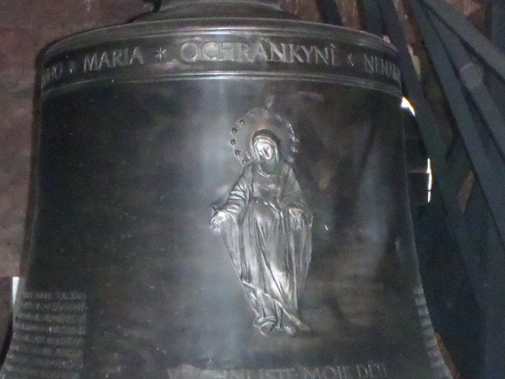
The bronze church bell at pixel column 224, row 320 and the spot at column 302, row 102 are 0.40 meters apart.
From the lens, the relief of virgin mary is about 3.03 meters away.
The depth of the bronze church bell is 3.04 meters.
